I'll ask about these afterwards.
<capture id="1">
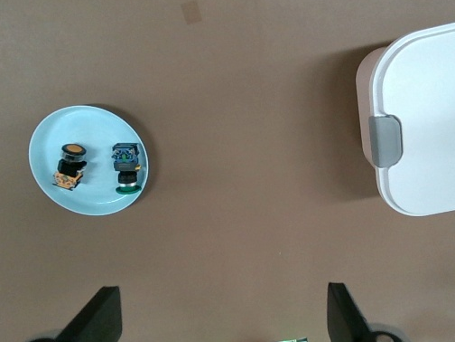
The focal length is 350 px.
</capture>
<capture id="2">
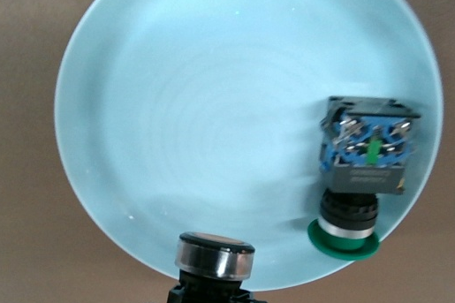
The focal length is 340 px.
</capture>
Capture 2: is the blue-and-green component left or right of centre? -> Right
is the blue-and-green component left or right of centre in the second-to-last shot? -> Left
